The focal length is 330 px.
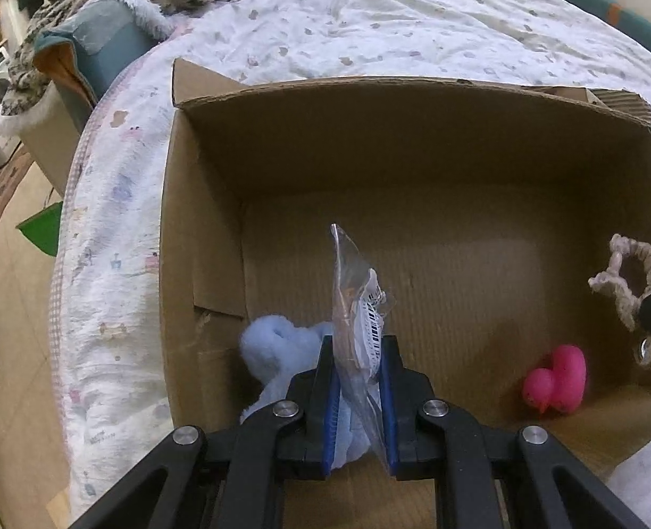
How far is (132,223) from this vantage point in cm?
25.9

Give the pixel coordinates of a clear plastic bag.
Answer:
(358, 302)

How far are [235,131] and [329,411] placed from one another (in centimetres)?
12.3

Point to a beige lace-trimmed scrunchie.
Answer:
[640,280]

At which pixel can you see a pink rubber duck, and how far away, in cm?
(557, 379), 15.9 cm

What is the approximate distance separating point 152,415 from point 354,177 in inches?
8.43

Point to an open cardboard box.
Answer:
(203,227)

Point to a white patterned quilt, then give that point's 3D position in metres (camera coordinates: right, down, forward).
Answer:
[416, 30], at (0.168, -0.464, 0.510)

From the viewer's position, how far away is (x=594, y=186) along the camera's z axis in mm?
192

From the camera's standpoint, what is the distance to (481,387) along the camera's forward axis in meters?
0.184

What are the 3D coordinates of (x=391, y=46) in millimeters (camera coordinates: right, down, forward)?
(107, -389, 481)

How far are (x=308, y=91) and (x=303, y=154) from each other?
0.049 meters

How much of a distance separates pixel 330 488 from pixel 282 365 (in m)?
0.092

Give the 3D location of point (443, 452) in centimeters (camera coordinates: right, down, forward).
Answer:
(2.7, 4.4, 6.4)

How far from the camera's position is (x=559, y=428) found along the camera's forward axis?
0.476ft

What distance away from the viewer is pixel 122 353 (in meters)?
0.206

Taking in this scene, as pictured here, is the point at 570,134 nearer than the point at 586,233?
Yes

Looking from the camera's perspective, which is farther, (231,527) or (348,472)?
(348,472)

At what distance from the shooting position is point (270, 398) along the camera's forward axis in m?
0.131

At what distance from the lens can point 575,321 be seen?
7.59 inches

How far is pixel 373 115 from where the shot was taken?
139 millimetres

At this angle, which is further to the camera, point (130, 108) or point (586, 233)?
point (130, 108)
